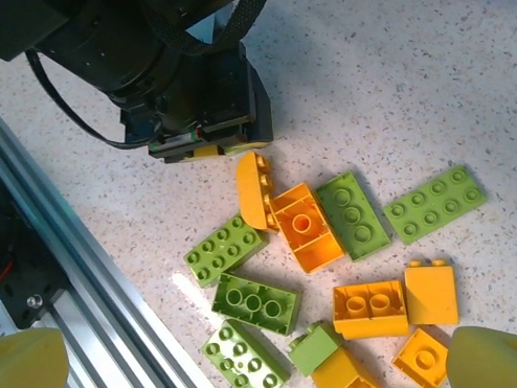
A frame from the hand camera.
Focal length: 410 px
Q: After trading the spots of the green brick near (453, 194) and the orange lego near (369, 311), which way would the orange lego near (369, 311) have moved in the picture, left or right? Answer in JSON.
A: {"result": "right"}
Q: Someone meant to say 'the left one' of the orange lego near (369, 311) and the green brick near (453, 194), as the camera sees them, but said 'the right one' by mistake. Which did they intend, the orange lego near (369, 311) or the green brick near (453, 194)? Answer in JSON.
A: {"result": "the orange lego"}
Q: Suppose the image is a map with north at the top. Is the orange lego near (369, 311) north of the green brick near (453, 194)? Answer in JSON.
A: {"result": "no"}
